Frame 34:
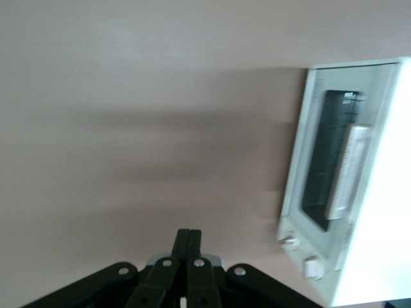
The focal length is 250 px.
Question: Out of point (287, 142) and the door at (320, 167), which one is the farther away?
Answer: Point (287, 142)

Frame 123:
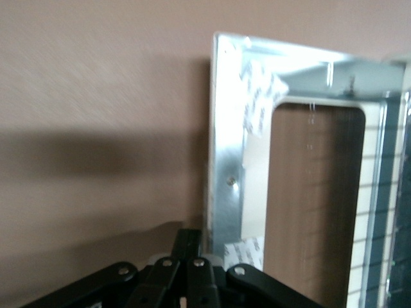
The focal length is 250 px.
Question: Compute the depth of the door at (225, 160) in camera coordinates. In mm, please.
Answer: 146 millimetres

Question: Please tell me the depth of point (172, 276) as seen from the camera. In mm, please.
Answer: 99 millimetres

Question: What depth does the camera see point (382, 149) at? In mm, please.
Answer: 198 millimetres

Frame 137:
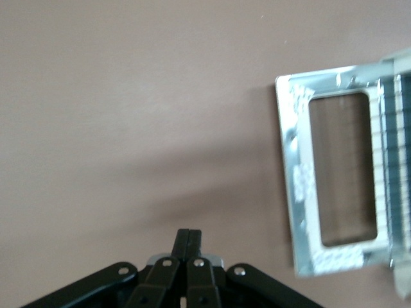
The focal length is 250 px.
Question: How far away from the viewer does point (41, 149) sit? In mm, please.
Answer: 342 millimetres

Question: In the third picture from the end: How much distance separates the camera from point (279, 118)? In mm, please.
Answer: 486 millimetres

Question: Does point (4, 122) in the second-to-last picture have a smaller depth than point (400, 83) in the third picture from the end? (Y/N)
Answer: Y

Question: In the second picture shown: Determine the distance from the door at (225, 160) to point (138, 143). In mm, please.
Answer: 58 millimetres

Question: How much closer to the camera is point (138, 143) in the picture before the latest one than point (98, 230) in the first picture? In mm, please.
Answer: 310 millimetres

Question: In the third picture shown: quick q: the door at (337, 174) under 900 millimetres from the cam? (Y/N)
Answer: Y

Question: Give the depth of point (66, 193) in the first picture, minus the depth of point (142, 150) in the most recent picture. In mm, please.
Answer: 81 millimetres

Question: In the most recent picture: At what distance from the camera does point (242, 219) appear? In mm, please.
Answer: 382 millimetres

